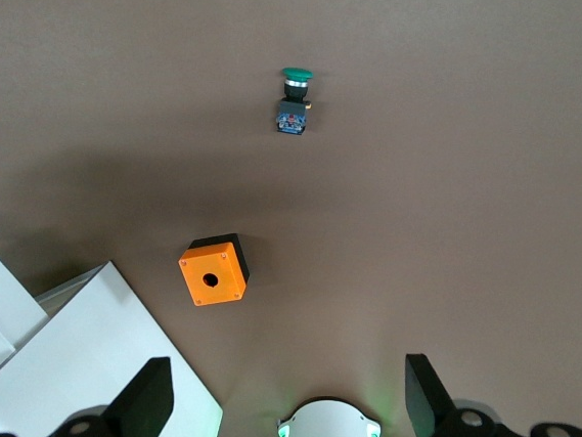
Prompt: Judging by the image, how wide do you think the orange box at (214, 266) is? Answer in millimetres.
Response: 88 millimetres

